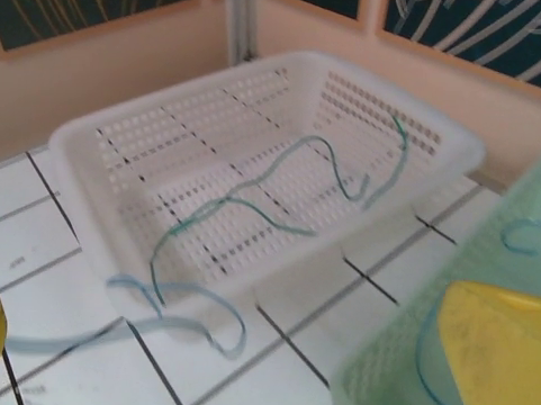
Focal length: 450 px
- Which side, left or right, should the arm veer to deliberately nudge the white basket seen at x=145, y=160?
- Left
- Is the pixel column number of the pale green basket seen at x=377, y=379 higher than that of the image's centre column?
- Yes
